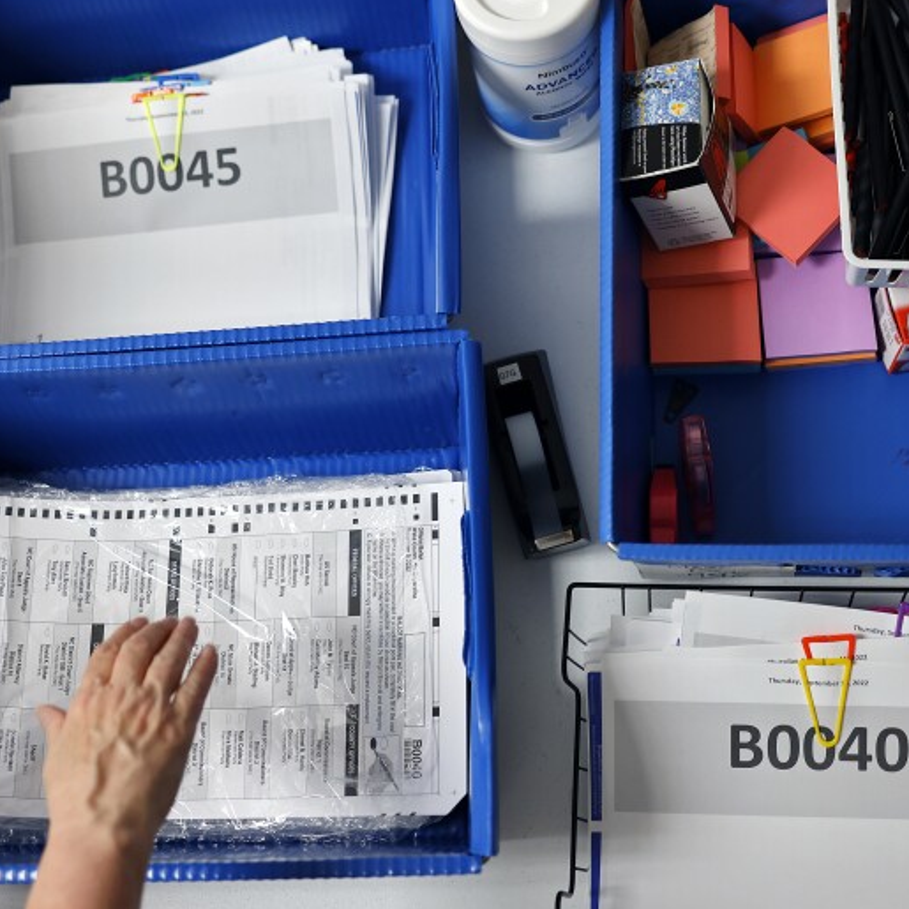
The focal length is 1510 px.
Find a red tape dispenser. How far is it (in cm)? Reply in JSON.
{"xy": [698, 473], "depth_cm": 96.2}
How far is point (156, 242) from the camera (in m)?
1.05
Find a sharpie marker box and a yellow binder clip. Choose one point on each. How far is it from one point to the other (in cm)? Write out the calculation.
Sharpie marker box: pixel (676, 156), depth ≈ 92.4 cm
Yellow binder clip: pixel (844, 683), depth ≈ 90.5 cm
Gap across the image ≈ 33.4 cm
Depth gap = 92.4 - 90.5 = 1.9 cm
Total distance = sqrt(gap across the image^2 + depth gap^2) = sqrt(33.4^2 + 1.9^2) = 33.5 cm
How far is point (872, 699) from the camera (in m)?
0.90
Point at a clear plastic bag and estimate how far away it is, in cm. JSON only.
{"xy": [209, 556], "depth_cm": 96.8}
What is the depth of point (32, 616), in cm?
96.0
